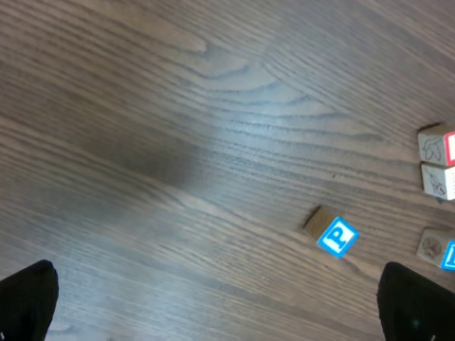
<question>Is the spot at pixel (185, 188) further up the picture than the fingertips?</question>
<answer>Yes.</answer>
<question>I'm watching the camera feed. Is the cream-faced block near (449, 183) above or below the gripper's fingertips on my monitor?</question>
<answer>Above.</answer>
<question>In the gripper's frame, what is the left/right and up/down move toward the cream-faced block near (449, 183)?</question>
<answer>8.5in right and 2.4in down.</answer>
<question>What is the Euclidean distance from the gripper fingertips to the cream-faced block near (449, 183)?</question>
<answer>Approximately 11.2in.</answer>
